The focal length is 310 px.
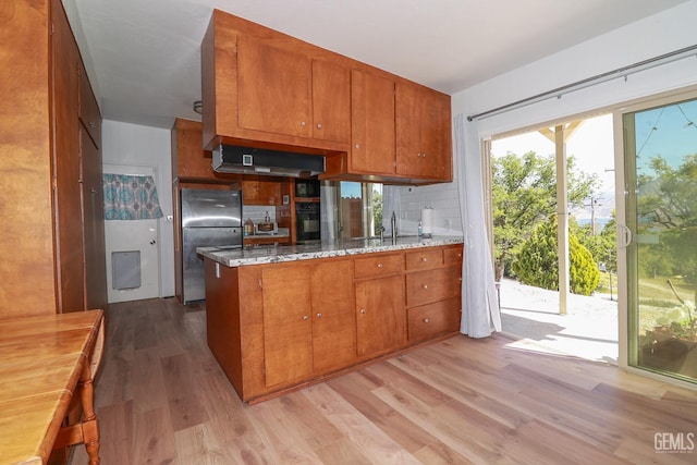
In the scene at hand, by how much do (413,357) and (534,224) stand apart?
380 cm

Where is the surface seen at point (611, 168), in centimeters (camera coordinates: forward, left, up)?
(283, -237, 58)

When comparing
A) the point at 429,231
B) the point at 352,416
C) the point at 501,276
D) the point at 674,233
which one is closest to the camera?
the point at 352,416

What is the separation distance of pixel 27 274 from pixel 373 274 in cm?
194

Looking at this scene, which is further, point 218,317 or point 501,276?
point 501,276

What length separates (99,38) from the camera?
235 centimetres

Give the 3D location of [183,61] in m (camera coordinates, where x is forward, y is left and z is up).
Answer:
(2.67, 1.41, 1.46)

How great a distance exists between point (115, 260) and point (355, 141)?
4034 millimetres

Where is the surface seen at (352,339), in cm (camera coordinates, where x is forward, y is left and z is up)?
(238, -3, -81)

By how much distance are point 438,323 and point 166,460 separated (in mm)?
2296

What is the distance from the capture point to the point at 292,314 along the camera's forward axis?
2.10m

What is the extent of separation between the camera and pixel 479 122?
10.5ft

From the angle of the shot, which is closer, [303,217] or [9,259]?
[9,259]

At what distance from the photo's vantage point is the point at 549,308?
3.96 m

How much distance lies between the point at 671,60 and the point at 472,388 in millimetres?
2505

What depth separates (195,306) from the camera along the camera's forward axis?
4336mm

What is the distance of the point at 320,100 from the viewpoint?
2.43 meters

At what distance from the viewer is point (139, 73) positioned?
114 inches

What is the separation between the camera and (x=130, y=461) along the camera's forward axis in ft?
4.97

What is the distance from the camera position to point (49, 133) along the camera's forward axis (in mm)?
1345

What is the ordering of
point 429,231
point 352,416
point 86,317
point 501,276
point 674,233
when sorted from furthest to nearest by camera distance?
point 501,276 → point 429,231 → point 674,233 → point 352,416 → point 86,317

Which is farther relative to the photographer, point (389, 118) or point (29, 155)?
point (389, 118)

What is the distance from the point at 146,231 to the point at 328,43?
12.9 feet
